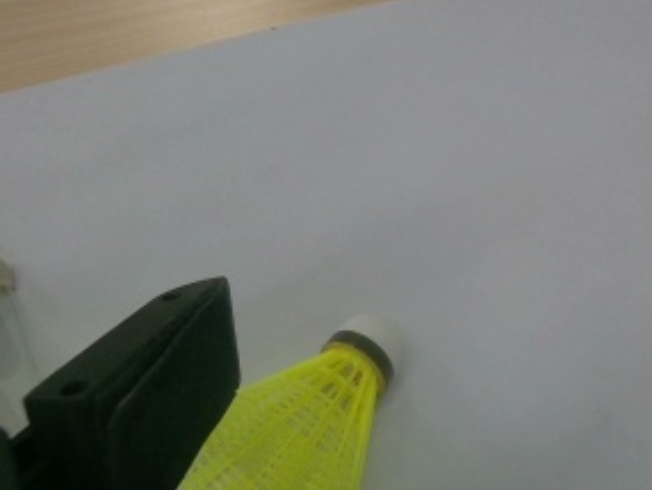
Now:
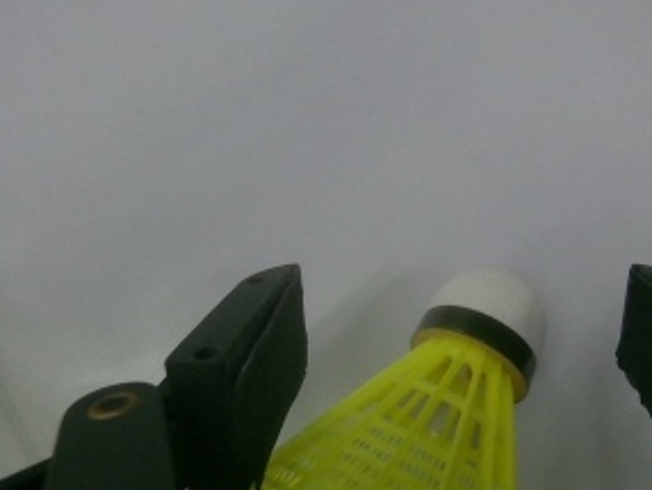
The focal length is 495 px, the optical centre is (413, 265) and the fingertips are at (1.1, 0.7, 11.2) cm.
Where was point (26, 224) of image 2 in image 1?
[67, 240]
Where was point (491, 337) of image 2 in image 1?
[370, 352]
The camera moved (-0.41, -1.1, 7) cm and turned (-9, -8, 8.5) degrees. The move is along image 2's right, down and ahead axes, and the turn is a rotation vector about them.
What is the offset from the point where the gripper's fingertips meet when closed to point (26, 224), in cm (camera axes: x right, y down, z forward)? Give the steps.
Match in image 1: (67, 240)
Lens distortion: small
With the camera's turn undone = (67, 240) rotated by (9, 8, -8.5) degrees = (152, 210)
Shift in x = 152 − 26 = 126 px
Pixels from centre = 152 − 413 = -261 px
Depth = (focal length × move right − pixels from centre × move ahead) ÷ shift = (495 × (-0.41) − (-261) × 7) ÷ 126 = (-202.95 − (-1827)) ÷ 126 = 1624.05 ÷ 126 = 12.9 cm
Right of the camera = (x − centre x) × depth ÷ focal length = (26 − 413) × 12.9 ÷ 495 = -10.1 cm
Down from the camera = (y − centre y) × depth ÷ focal length = (224 − 265) × 12.9 ÷ 495 = -1.1 cm
From the fingertips = (right, down, depth) − fingertips = (-10.1, -1.1, 12.9) − (1.1, 0.7, 11.2) = (-11.2, -1.8, 1.7) cm
Between the fingers? no
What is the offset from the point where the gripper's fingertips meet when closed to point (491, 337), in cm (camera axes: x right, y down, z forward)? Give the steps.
Match in image 1: (370, 352)
Lens distortion: small
With the camera's turn undone = (370, 352) rotated by (9, 8, -8.5) degrees = (447, 274)
Shift in y = 274 − 337 = -63 px
Pixels from centre = 274 − 265 = 9 px
Depth = (focal length × move down − pixels from centre × move ahead) ÷ shift = (495 × (-1.1) − 9 × 7) ÷ (-63) = (-544.5 − 63) ÷ (-63) = -607.5 ÷ (-63) = 9.6 cm
Right of the camera = (x − centre x) × depth ÷ focal length = (491 − 413) × 9.6 ÷ 495 = 1.5 cm
Down from the camera = (y − centre y) × depth ÷ focal length = (337 − 265) × 9.6 ÷ 495 = 1.4 cm
From the fingertips = (right, down, depth) − fingertips = (1.5, 1.4, 9.6) − (1.1, 0.7, 11.2) = (0.4, 0.7, -1.6) cm
Between the fingers? yes
